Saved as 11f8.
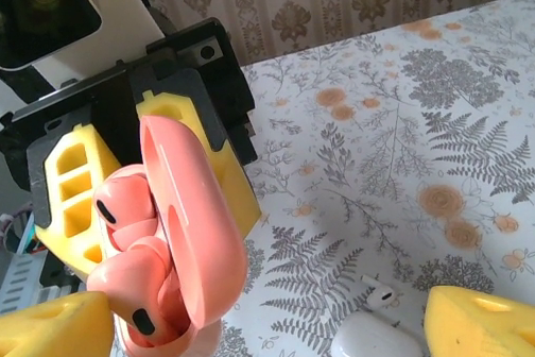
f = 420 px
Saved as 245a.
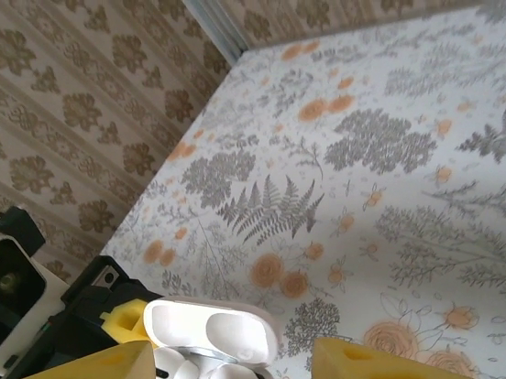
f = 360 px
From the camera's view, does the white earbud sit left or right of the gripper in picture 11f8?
Right
